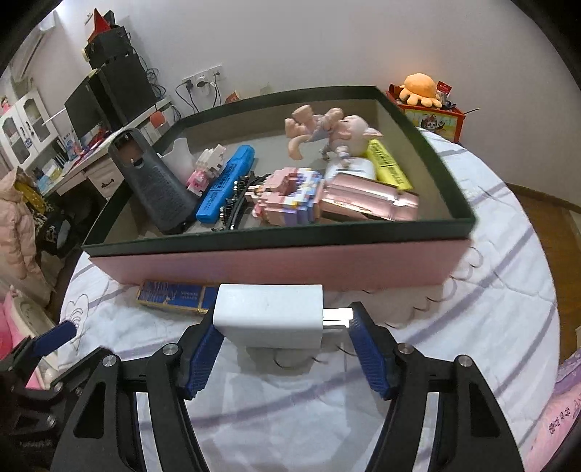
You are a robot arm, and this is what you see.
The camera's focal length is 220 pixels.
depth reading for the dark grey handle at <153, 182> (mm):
183
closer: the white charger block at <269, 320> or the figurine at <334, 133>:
white charger block
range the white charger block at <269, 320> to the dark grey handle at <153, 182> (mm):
180
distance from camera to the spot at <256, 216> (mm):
167
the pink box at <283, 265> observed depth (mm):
115
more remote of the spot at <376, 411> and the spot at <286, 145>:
spot at <286, 145>
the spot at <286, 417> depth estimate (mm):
97
